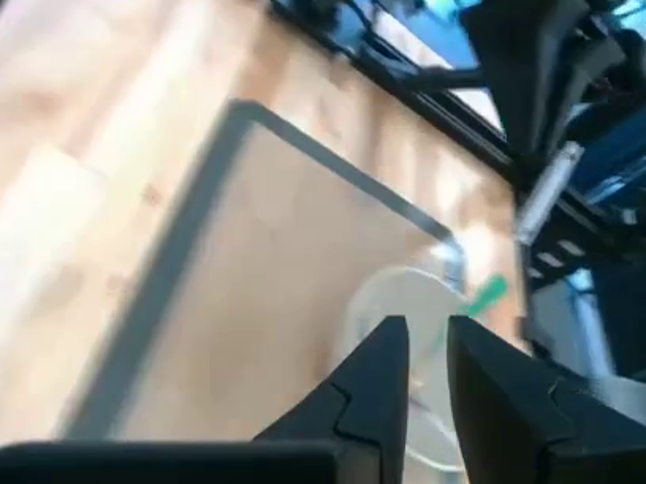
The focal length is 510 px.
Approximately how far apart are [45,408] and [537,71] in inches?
12.22

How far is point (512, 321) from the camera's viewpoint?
1.866ft

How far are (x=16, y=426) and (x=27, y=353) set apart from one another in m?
0.04

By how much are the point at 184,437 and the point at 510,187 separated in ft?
1.93

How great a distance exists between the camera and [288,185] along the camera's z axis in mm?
475

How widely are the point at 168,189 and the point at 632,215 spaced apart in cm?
73.7

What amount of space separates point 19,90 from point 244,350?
23.4cm

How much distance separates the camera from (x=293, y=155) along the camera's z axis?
19.70 inches

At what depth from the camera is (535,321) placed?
0.58 metres

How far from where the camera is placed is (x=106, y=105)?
0.41 meters

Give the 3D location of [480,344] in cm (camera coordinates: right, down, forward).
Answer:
(2.8, 1.8, 8.7)

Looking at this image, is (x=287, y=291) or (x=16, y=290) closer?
(x=16, y=290)

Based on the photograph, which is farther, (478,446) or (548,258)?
(548,258)

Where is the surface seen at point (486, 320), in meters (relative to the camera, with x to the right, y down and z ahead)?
(0.180, 0.086, 0.544)

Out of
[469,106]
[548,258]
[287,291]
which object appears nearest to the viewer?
[287,291]

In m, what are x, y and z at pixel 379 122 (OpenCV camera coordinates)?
(0.069, -0.143, 0.615)

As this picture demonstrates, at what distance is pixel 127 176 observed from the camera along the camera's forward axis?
38.8cm

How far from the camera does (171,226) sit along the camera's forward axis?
38.6 centimetres

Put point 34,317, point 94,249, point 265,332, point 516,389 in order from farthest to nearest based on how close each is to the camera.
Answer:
1. point 265,332
2. point 94,249
3. point 34,317
4. point 516,389

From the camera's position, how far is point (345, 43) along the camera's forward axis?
61.7cm

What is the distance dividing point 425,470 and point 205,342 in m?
0.20

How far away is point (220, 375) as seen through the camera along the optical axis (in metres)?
0.35

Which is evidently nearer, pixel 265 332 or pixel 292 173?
pixel 265 332
